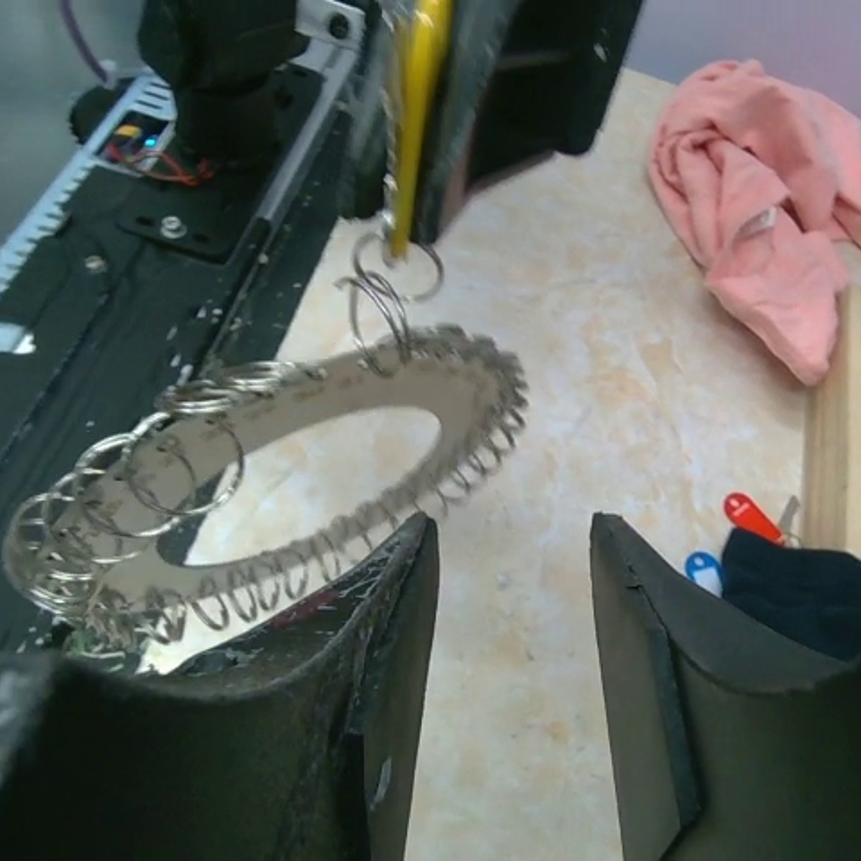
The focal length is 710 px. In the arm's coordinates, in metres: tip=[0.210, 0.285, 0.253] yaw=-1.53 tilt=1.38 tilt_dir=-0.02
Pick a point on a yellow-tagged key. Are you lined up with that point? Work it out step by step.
Yellow-tagged key: pixel (422, 43)
Spot straight below the gripper: (395, 699)
Error right in the picture ≈ -0.034 m (as if seen from straight overhead; perspective puts the point's pixel right of the landing spot)
Error up in the picture ≈ 0.045 m
Picture right, in the arm's axes = (cos(yaw), sin(yaw)) = (cos(-1.53), sin(-1.53)) = (0.041, -0.999)
Picture up, in the arm's axes = (-sin(yaw), cos(yaw)) = (0.999, 0.041)
Move = error right * picture right + error up * picture up = -0.034 * (0.041, -0.999) + 0.045 * (0.999, 0.041) = (0.044, 0.036) m
New position = tip + move = (0.210, 0.285) + (0.044, 0.036) = (0.254, 0.321) m
Distance to move = sqrt(0.044^2 + 0.036^2) = 0.057 m
Lined up (within 0.02 m)? 0.057 >= 0.02, so no
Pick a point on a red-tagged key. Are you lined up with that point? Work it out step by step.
Red-tagged key: pixel (745, 515)
Spot straight below the gripper: (395, 699)
Error right in the picture ≈ 0.211 m
Error up in the picture ≈ 0.118 m
Picture right, in the arm's axes = (cos(yaw), sin(yaw)) = (cos(-1.53), sin(-1.53)) = (0.041, -0.999)
Picture up, in the arm's axes = (-sin(yaw), cos(yaw)) = (0.999, 0.041)
Move = error right * picture right + error up * picture up = 0.211 * (0.041, -0.999) + 0.118 * (0.999, 0.041) = (0.127, -0.206) m
New position = tip + move = (0.210, 0.285) + (0.127, -0.206) = (0.337, 0.079) m
Distance to move = sqrt(0.127^2 + (-0.206)^2) = 0.242 m
Lined up (within 0.02 m)? 0.242 >= 0.02, so no
